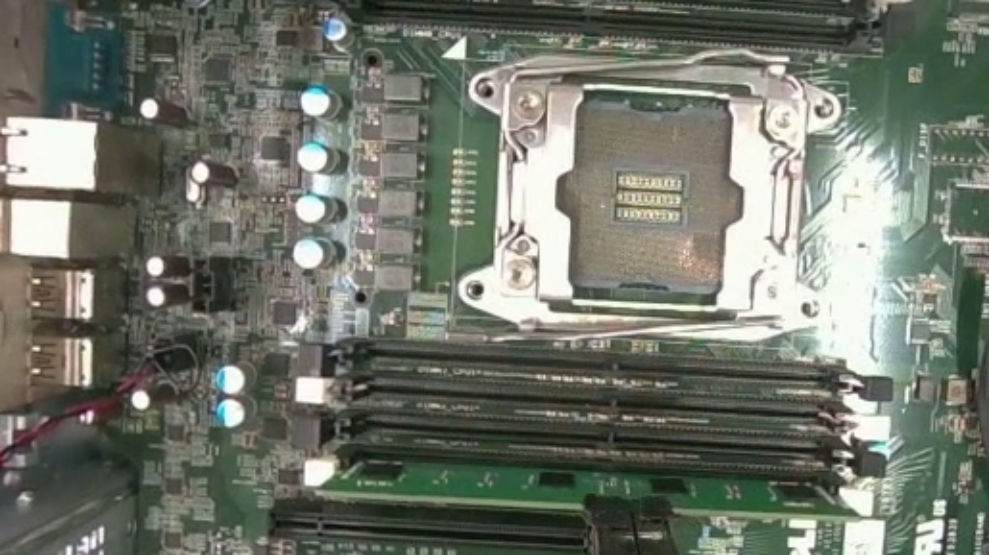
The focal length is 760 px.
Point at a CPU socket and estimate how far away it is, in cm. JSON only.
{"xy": [650, 206], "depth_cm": 21.1}
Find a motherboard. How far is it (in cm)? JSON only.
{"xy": [586, 181], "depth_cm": 21.1}
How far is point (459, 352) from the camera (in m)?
0.214
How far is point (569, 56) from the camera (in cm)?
20.9
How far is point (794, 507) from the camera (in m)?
0.201
